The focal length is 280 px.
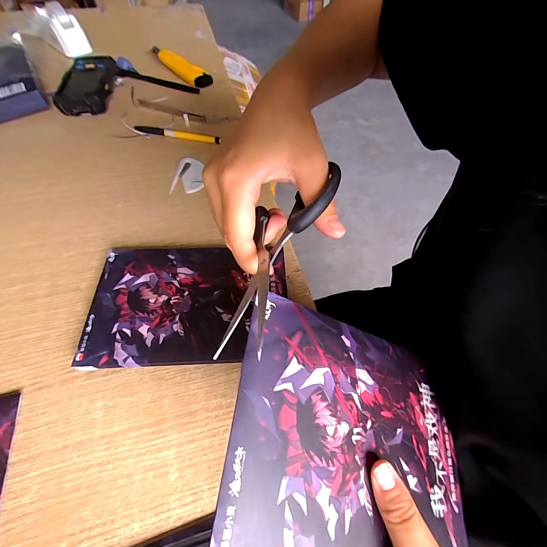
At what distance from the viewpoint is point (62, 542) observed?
191mm

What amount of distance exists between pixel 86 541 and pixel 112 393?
95mm

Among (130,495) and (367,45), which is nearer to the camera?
(130,495)

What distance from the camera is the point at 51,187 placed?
1.227ft

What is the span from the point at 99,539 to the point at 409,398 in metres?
0.233

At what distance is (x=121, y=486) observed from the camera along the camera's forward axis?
0.685 feet

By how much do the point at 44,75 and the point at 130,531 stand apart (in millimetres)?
671

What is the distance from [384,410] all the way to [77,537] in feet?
0.735

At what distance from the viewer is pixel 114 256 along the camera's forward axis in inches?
11.72

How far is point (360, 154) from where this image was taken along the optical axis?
1.688 metres

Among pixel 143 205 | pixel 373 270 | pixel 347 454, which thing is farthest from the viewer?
pixel 373 270

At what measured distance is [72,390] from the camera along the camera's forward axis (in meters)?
0.242

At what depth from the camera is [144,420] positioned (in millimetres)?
233

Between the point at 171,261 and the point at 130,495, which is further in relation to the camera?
the point at 171,261

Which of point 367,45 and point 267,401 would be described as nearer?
point 267,401

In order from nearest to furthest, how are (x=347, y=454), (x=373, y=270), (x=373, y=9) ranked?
(x=347, y=454), (x=373, y=9), (x=373, y=270)

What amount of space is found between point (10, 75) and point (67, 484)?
0.592 m

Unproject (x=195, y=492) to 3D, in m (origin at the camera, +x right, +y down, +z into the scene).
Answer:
(-0.057, 0.162, 0.209)

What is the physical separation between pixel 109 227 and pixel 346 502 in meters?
0.353

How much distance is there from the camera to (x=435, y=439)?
0.199 metres

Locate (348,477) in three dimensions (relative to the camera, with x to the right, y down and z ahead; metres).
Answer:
(0.039, 0.108, 0.149)

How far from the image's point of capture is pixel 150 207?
0.362m

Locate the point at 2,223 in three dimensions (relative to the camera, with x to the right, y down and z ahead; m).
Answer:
(-0.325, -0.060, 0.339)
